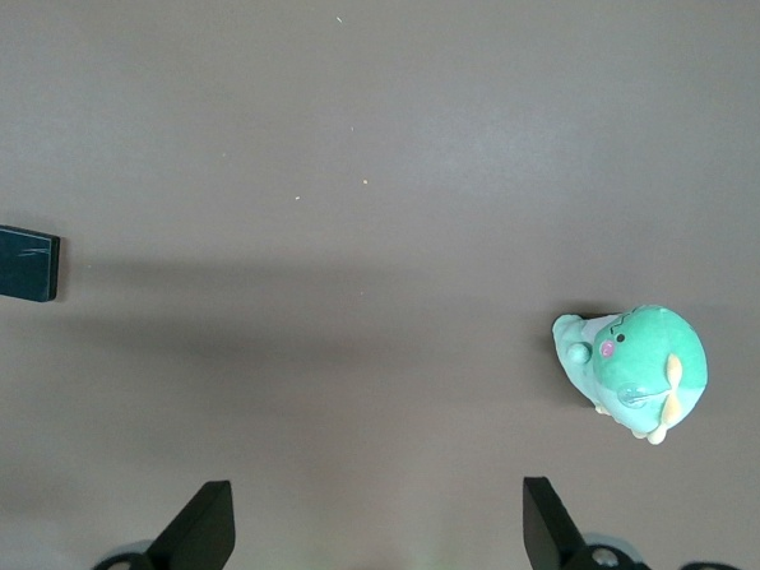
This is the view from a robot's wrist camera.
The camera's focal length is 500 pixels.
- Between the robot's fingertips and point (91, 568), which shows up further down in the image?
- point (91, 568)
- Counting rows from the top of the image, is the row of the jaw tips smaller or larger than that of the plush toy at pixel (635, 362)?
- larger
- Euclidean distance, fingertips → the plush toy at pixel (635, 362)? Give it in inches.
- approximately 14.3 inches
